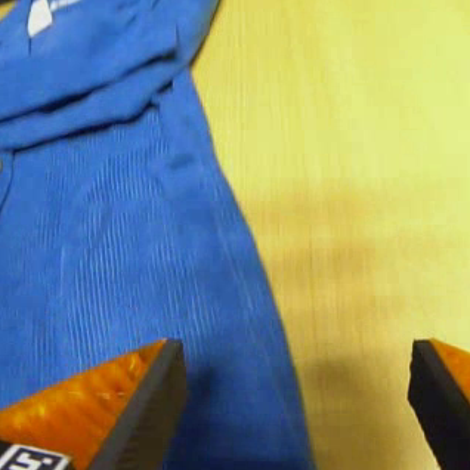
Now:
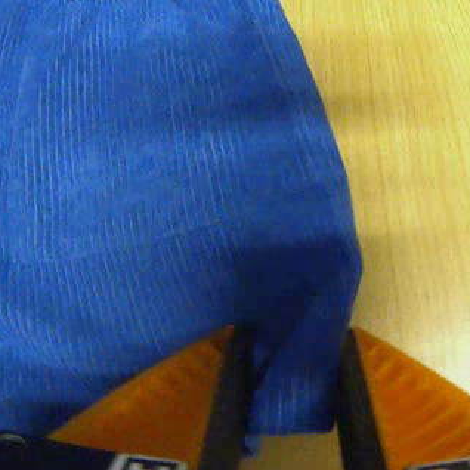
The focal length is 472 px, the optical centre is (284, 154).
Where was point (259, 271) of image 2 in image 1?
[237, 400]
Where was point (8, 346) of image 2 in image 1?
hidden
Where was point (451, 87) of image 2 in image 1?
[377, 259]
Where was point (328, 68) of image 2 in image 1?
[285, 251]
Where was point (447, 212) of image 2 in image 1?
[368, 355]
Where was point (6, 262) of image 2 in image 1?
hidden
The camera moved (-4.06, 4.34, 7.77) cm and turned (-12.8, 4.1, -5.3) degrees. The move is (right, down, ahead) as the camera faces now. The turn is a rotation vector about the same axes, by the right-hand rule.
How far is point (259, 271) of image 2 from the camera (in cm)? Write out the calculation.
Same point in image 1: (237, 400)
Lens distortion: too large to triangulate
Depth ≈ 14.8 cm
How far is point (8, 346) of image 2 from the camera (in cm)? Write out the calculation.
Same point in image 1: hidden, so can't triangulate
Depth ≈ 13.3 cm
